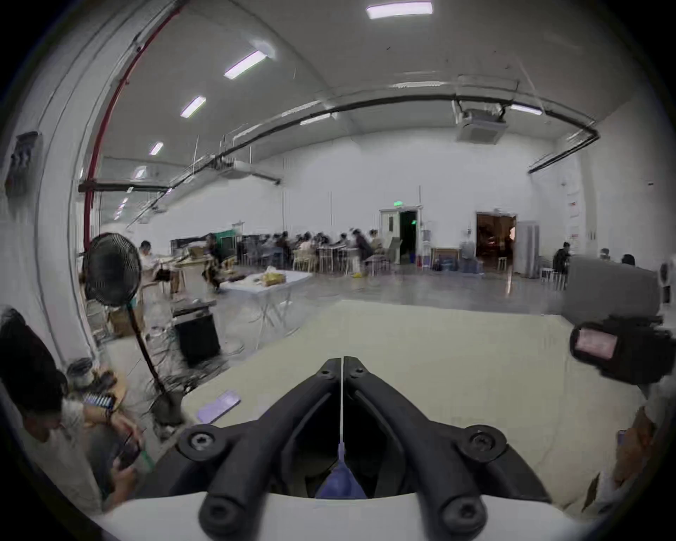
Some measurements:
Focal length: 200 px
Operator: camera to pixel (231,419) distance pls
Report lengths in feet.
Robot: The depth is 1.6 feet.
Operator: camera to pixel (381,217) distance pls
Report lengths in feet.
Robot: The depth is 23.8 feet.
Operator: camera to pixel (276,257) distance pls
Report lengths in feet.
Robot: The depth is 22.2 feet.
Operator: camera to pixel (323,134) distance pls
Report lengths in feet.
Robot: The depth is 22.4 feet.
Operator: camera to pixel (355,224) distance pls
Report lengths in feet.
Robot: The depth is 25.4 feet.
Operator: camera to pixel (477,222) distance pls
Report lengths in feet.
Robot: The depth is 19.3 feet.
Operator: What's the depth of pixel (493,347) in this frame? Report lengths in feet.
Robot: 2.7 feet or so.
